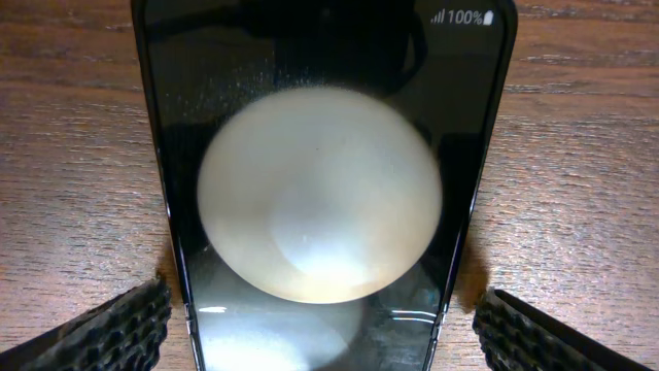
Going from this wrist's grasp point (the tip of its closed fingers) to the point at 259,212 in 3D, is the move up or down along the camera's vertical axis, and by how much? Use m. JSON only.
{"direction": "up", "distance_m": 0.028}

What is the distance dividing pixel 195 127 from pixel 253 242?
1.14 inches

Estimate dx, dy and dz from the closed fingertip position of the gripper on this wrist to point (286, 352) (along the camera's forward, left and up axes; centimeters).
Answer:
(0.6, 1.2, -1.7)

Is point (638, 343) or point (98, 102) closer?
point (98, 102)

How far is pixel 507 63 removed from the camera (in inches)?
2.81

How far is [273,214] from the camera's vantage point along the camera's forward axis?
74 millimetres

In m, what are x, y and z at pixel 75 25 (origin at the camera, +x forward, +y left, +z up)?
(0.070, 0.054, 0.034)

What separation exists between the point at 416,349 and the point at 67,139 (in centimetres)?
11.2

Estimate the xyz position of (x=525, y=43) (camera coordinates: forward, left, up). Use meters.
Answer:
(0.072, -0.042, 0.031)

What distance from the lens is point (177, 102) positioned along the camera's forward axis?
0.234 feet

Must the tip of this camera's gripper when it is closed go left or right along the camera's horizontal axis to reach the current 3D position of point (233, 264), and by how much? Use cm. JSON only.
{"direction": "left", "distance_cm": 2.3}

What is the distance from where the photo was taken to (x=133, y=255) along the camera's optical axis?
0.094m

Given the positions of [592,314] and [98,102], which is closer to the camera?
[98,102]

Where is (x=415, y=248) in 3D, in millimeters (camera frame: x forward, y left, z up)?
(81, -21, -15)

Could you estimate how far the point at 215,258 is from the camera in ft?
0.283

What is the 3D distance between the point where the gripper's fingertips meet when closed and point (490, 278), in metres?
0.049

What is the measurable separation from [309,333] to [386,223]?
0.045 meters

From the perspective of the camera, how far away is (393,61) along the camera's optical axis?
0.067m

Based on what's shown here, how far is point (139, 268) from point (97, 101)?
0.047 m

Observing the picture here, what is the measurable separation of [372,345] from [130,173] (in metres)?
0.083

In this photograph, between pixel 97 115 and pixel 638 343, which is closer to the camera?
pixel 97 115

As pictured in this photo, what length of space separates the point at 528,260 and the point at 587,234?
0.017m

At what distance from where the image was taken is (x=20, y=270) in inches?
3.78

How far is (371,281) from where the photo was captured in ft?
0.270

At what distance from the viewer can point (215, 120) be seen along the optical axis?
72 mm
